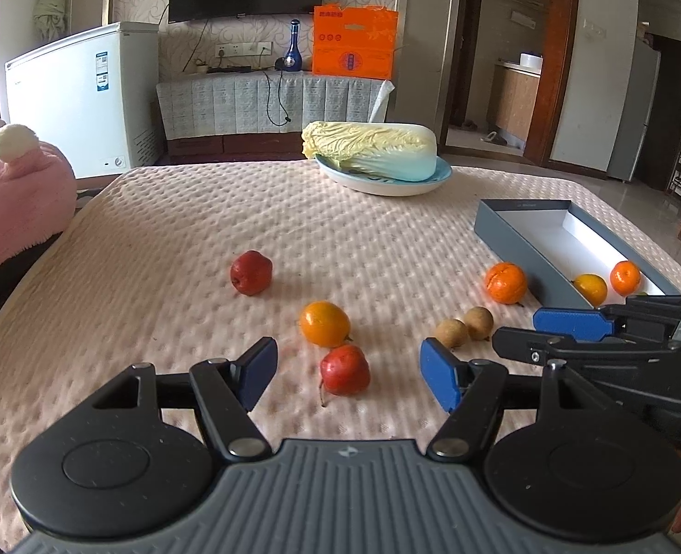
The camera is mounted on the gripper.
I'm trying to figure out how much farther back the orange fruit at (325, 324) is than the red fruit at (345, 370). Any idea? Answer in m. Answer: 0.03
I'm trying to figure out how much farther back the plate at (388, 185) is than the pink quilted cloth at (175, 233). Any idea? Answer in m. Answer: 0.07
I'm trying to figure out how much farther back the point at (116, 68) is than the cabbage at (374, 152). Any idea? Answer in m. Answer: 0.67
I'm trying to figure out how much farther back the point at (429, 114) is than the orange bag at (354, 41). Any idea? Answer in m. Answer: 0.65
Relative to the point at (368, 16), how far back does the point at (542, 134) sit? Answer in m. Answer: 0.97
